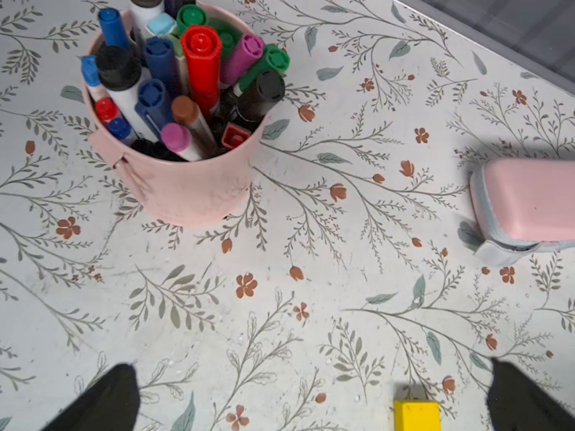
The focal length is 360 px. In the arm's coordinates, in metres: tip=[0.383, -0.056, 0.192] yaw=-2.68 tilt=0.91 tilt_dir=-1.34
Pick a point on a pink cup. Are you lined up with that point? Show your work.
Pink cup: pixel (190, 194)
Going straight down, the gripper lands at: (239, 357)
Error right in the picture ≈ -0.041 m
Error up in the picture ≈ 0.081 m
Picture right, in the arm's axes = (cos(yaw), sin(yaw)) = (cos(-2.68), sin(-2.68)) = (-0.895, -0.445)
Picture up, in the arm's axes = (-sin(yaw), cos(yaw)) = (0.445, -0.895)
Move = error right × picture right + error up × picture up = -0.041 × (-0.895, -0.445) + 0.081 × (0.445, -0.895) = (0.073, -0.054) m
New position = tip + move = (0.383, -0.056) + (0.073, -0.054) = (0.456, -0.110) m
Distance to move = √(0.073² + (-0.054)²) = 0.091 m
Lined up (within 0.02 m)? 0.091 ≥ 0.02, so no
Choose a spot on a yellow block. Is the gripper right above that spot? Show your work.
Yellow block: pixel (416, 416)
Going straight down, the gripper lands at: (239, 357)
Error right in the picture ≈ 0.122 m
Error up in the picture ≈ -0.036 m
Picture right, in the arm's axes = (cos(yaw), sin(yaw)) = (cos(-2.68), sin(-2.68)) = (-0.895, -0.445)
Picture up, in the arm's axes = (-sin(yaw), cos(yaw)) = (0.445, -0.895)
Move = error right × picture right + error up × picture up = 0.122 × (-0.895, -0.445) + (-0.036) × (0.445, -0.895) = (-0.125, -0.022) m
New position = tip + move = (0.383, -0.056) + (-0.125, -0.022) = (0.258, -0.078) m
Distance to move = √((-0.125)² + (-0.022)²) = 0.127 m
Lined up (within 0.02 m)? 0.127 ≥ 0.02, so no
